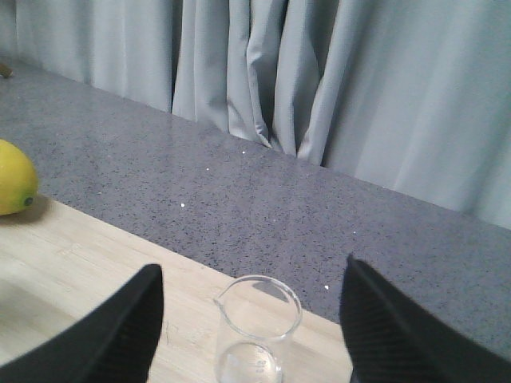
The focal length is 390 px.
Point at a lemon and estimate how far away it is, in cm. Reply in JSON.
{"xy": [18, 175], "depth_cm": 33.4}
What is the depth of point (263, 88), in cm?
59.6
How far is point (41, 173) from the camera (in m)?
0.460
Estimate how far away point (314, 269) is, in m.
0.386
